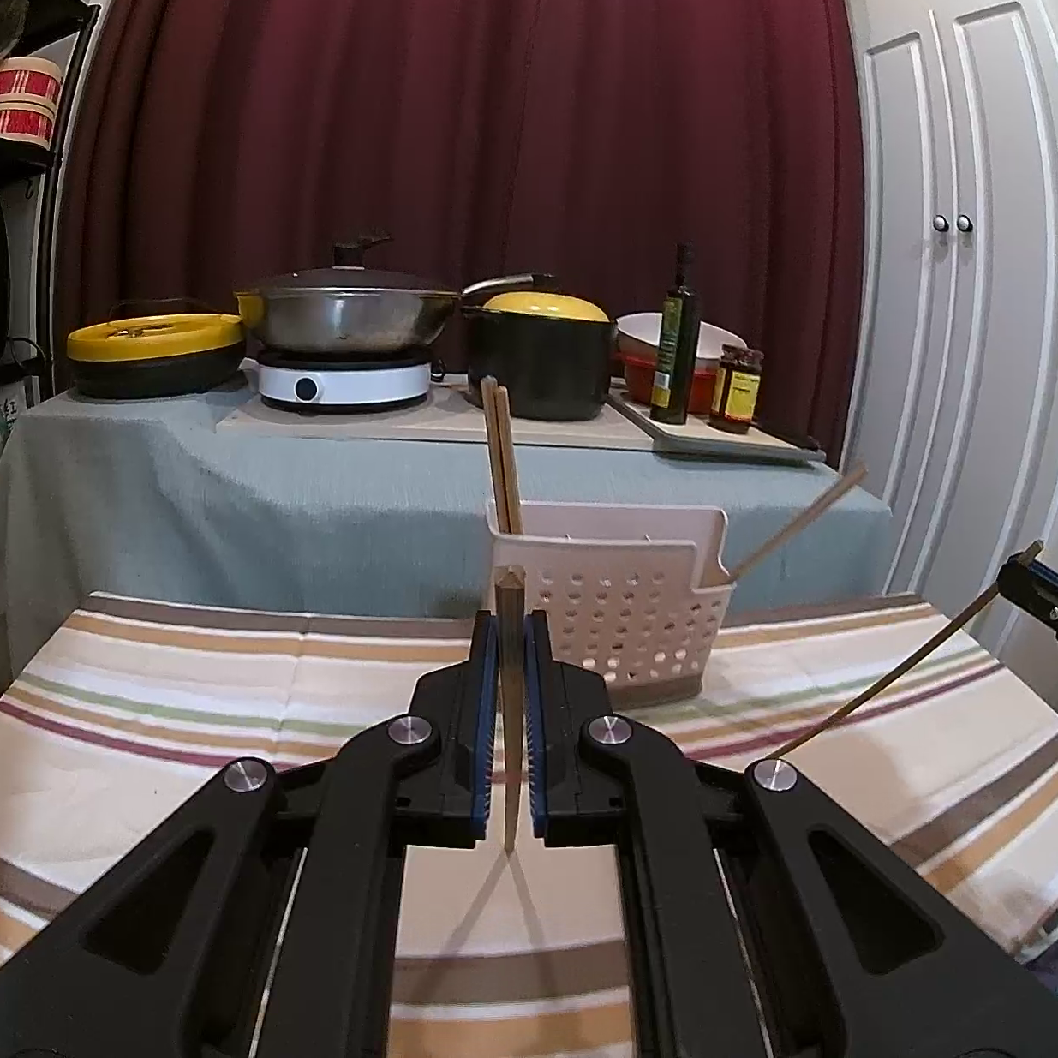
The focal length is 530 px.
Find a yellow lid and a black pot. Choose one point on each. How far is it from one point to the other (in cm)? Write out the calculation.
Yellow lid: pixel (552, 306), depth ≈ 68.0 cm
Black pot: pixel (552, 363), depth ≈ 69.7 cm
Difference across the image ≈ 7.7 cm
Depth difference = 69.7 - 68.0 = 1.7 cm
Straight-line distance = √(difference across the image² + depth difference²) = √(7.7² + 1.7²) = 7.9 cm
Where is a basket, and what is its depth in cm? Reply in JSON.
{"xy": [632, 588], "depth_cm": 34.3}
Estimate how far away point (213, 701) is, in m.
0.334
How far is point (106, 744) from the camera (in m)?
0.263
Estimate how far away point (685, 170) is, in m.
0.929
